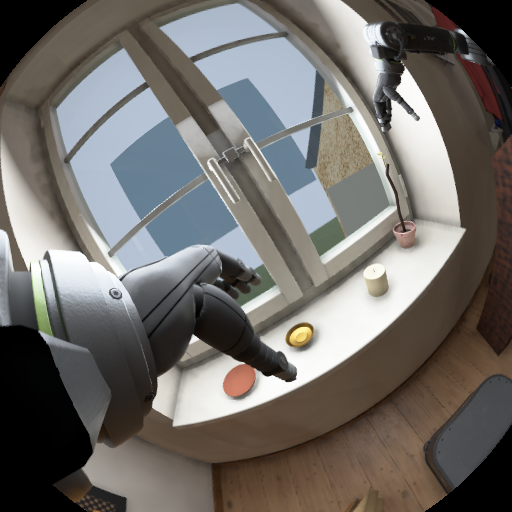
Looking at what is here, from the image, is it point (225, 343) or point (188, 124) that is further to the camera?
point (188, 124)

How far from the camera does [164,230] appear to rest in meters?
9.523

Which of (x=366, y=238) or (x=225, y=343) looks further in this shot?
(x=366, y=238)

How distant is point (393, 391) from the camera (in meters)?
0.565

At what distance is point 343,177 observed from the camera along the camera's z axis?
3761 mm

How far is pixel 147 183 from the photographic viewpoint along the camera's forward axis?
28.406 ft

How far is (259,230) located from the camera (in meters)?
0.498

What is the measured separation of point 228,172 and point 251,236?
0.184 m

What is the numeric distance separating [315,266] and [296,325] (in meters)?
0.190

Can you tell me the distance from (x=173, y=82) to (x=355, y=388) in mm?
1187

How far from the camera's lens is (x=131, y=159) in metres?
8.067

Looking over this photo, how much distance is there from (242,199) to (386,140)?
0.629 m

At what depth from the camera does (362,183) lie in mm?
2653

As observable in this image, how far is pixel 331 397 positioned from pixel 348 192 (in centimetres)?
344.6

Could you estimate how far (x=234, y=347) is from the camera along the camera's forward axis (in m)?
0.079

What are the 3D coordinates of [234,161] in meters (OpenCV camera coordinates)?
(-0.060, -0.263, 0.466)

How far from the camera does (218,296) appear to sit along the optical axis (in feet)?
0.255

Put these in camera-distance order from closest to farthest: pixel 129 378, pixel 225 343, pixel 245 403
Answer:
pixel 129 378, pixel 225 343, pixel 245 403

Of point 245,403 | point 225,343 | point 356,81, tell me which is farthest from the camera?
point 356,81

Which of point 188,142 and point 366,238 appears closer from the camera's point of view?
point 188,142

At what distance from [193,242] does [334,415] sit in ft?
33.754

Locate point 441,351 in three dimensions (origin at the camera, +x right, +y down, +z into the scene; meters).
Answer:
(1.054, 0.543, 0.559)

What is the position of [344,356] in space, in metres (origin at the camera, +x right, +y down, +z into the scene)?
(0.210, 0.238, 0.359)
